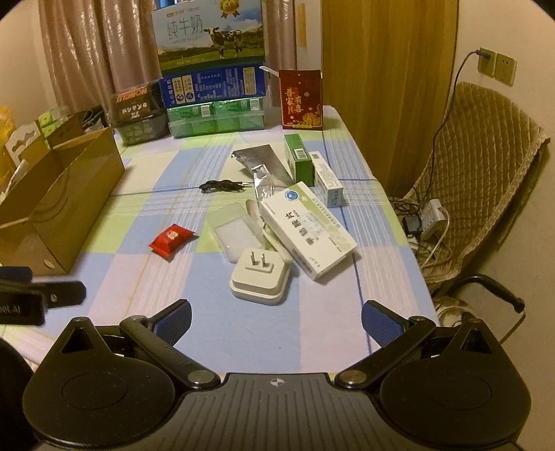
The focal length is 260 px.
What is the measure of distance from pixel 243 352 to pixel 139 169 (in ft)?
1.713

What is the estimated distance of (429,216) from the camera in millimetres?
705

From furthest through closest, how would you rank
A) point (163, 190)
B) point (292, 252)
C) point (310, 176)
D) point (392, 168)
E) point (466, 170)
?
point (392, 168) → point (466, 170) → point (163, 190) → point (310, 176) → point (292, 252)

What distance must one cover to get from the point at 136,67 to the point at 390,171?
1668 millimetres

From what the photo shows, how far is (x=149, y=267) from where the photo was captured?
0.348m

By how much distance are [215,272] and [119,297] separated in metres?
0.146

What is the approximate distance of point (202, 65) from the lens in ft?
1.698

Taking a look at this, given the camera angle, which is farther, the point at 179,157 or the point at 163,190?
the point at 179,157

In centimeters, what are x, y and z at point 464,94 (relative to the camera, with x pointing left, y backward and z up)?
(-59.4, -55.9, 46.0)

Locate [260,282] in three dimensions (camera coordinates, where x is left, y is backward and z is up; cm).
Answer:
(1.8, -28.8, -4.7)

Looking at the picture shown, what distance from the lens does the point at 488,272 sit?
24.92 inches

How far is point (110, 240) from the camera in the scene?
0.393 m

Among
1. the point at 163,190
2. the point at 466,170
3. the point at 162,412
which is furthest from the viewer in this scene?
the point at 466,170

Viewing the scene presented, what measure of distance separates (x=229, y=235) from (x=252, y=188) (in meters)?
0.126

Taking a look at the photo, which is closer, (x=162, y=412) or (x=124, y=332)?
(x=162, y=412)

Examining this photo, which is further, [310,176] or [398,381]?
[310,176]

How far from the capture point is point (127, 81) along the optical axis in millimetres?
1291

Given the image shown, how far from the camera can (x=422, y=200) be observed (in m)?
0.870

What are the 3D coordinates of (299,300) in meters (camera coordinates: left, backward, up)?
(-0.027, -0.301, -0.071)

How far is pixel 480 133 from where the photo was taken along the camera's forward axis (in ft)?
1.777

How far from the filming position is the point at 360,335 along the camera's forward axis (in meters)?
0.263

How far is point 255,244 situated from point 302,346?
0.163 m

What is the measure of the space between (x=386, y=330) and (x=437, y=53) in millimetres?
992
